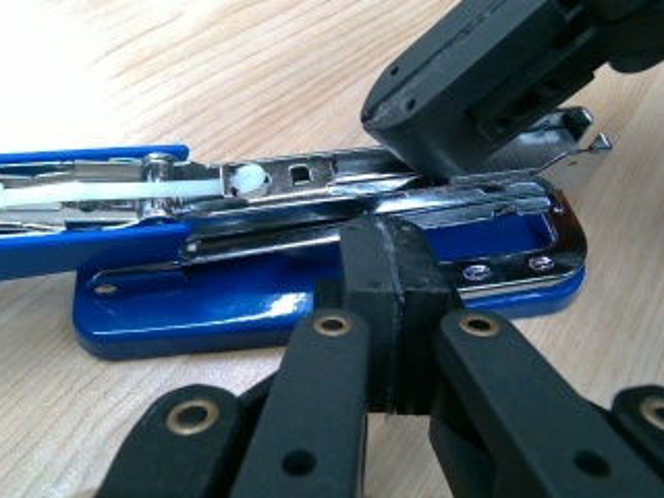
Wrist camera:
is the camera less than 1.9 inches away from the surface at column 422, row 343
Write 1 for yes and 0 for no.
0
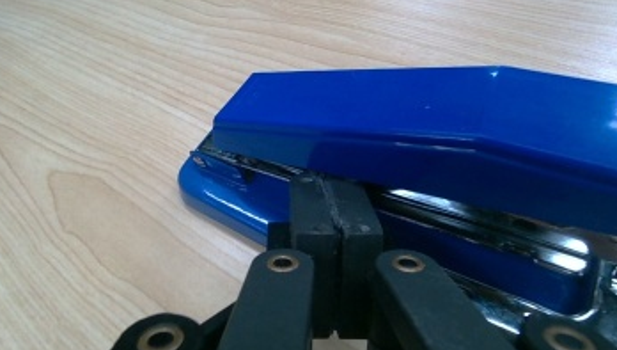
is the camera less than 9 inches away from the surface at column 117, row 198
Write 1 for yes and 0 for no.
1
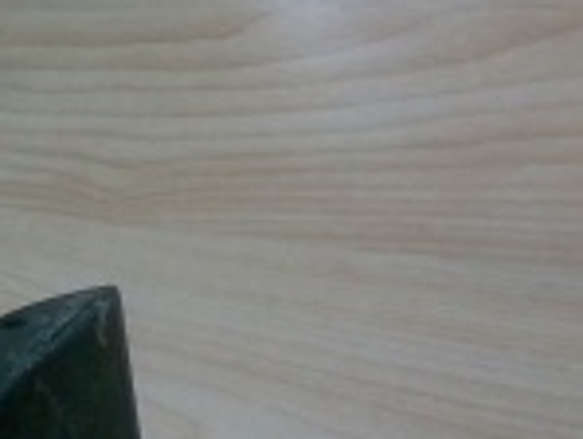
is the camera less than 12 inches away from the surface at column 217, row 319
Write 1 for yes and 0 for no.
1
